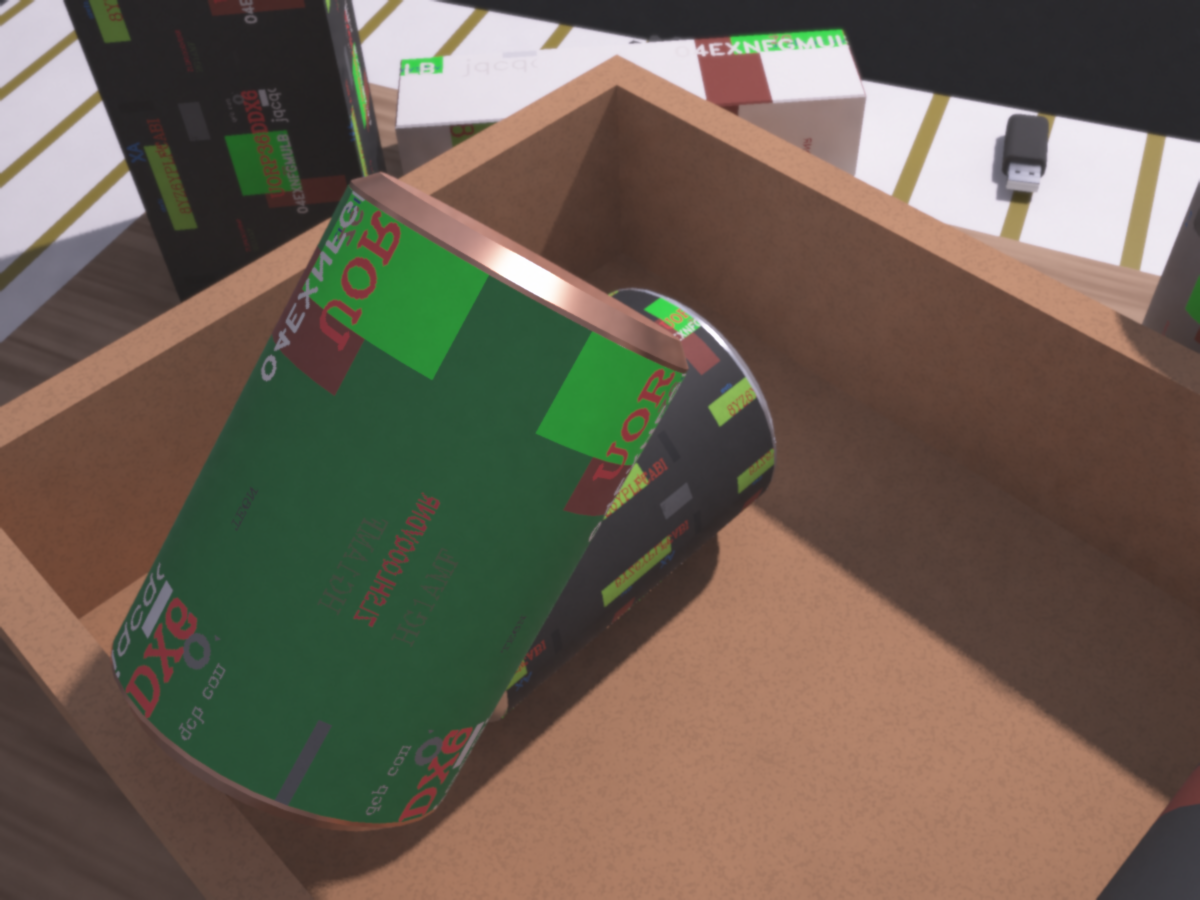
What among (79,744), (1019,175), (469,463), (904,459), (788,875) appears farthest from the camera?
(1019,175)

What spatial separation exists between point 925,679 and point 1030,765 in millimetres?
35

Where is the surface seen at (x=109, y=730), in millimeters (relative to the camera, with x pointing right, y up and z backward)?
(-103, -59, -260)

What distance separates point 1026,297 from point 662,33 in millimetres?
657

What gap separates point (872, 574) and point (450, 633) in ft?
0.592

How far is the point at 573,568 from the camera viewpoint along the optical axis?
243 mm

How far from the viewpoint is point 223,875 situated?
23.9cm

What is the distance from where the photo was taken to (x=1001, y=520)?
37.7 cm

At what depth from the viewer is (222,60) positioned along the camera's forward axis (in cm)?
38.5

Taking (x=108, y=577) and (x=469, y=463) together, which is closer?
(x=469, y=463)

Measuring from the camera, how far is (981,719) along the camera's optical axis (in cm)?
33.4

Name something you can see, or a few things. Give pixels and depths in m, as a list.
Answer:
- USB stick (1025, 151): 0.487 m

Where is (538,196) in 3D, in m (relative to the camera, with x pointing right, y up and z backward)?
(-0.021, 0.085, -0.414)

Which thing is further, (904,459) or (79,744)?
(904,459)

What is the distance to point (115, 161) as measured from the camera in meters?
0.523

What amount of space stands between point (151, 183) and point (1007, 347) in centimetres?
28.0

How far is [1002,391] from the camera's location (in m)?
0.361

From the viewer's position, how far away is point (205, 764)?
0.219 m
